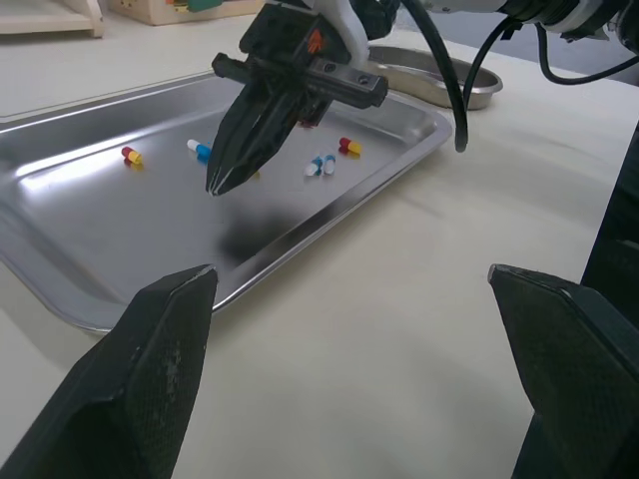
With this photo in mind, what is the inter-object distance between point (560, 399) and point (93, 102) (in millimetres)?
325

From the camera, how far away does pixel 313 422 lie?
0.461 feet

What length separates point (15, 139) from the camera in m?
0.245

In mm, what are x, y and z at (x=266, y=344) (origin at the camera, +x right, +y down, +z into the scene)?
(-23, 45, 164)

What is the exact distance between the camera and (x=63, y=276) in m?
0.153

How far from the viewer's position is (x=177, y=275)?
0.276 ft

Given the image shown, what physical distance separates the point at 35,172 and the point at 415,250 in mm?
243

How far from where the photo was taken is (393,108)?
352mm

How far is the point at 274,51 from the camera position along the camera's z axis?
20.1 cm

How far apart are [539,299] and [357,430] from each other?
8.8cm

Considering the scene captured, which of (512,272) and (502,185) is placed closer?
(512,272)

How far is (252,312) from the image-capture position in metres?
0.176

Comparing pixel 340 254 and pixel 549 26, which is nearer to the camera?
pixel 340 254

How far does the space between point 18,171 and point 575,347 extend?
29.8cm

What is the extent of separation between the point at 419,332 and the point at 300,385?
0.061 m

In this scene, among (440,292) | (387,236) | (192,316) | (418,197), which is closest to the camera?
(192,316)

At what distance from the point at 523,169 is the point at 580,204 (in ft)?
0.173

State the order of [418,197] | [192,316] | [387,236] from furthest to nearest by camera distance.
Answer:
[418,197] → [387,236] → [192,316]

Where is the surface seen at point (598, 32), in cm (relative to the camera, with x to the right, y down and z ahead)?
(19.3, -14.3, 27.5)

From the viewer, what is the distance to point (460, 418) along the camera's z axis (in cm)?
14.8

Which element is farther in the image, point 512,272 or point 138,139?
point 138,139

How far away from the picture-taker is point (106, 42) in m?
0.485

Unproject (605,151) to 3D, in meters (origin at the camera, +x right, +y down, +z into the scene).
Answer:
(0.270, -0.082, 0.374)
